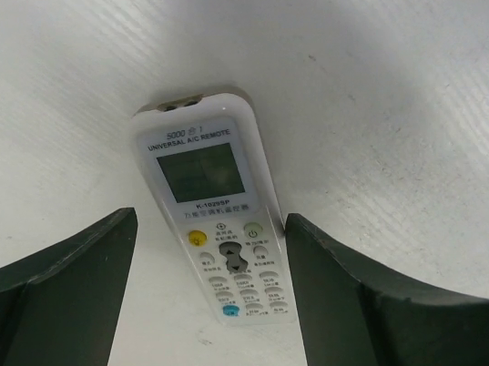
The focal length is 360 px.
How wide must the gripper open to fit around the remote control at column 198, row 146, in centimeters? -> Maybe 4.7 cm.
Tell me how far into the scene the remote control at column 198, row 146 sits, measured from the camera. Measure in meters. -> The remote control at column 198, row 146 sits about 0.132 m away.
